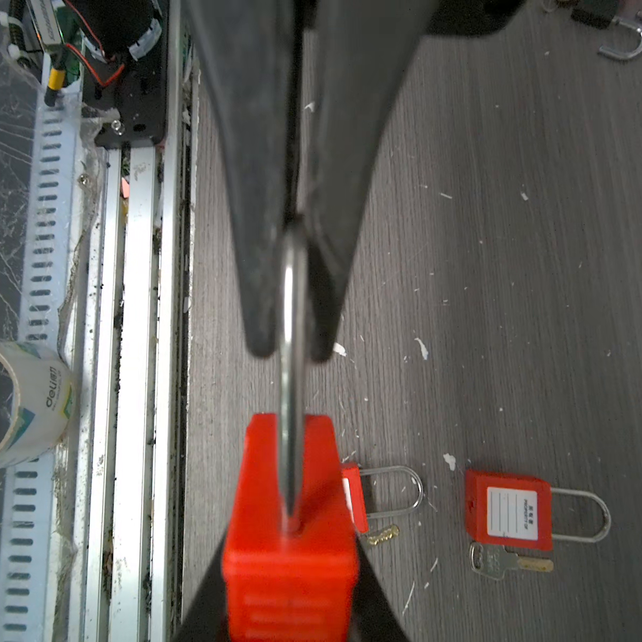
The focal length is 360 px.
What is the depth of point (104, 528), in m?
0.267
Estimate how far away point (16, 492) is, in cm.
27.3
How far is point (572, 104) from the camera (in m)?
0.279
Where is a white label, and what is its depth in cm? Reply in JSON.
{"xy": [511, 504], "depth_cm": 22.7}
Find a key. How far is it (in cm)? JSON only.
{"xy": [494, 560], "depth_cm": 24.1}
